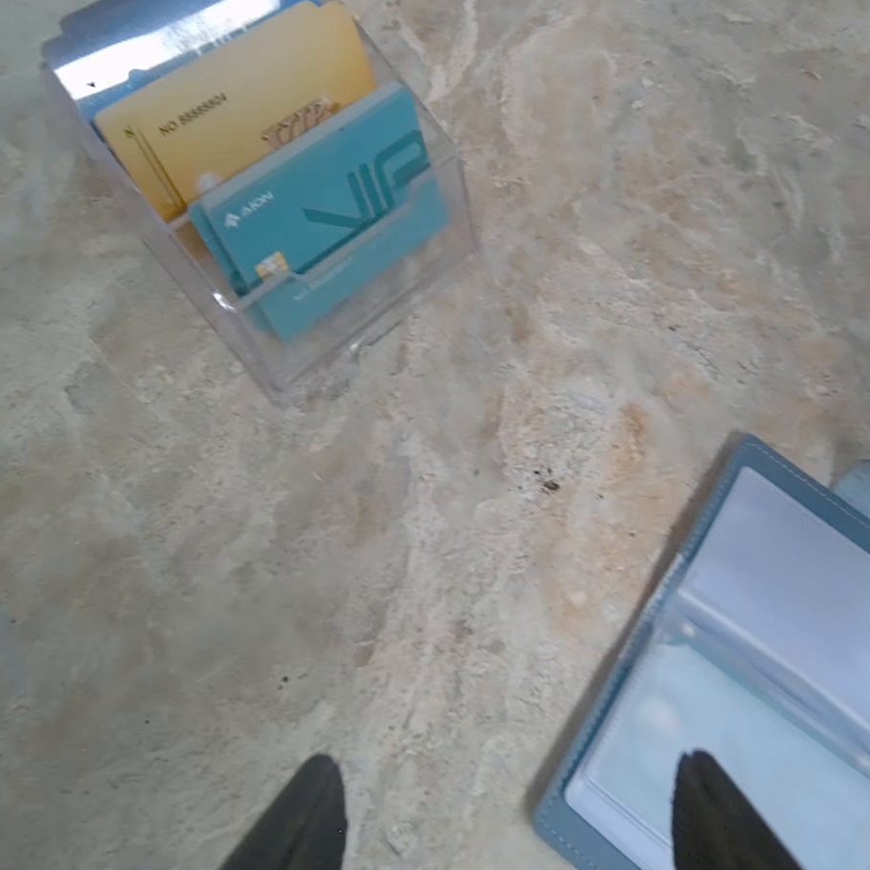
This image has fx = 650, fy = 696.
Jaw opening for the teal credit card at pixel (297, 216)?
about 5.8 cm
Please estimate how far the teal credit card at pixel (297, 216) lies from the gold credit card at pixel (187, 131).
about 4.3 cm
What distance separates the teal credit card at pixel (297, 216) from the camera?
about 23.4 cm
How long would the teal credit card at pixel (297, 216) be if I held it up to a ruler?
about 8.8 cm
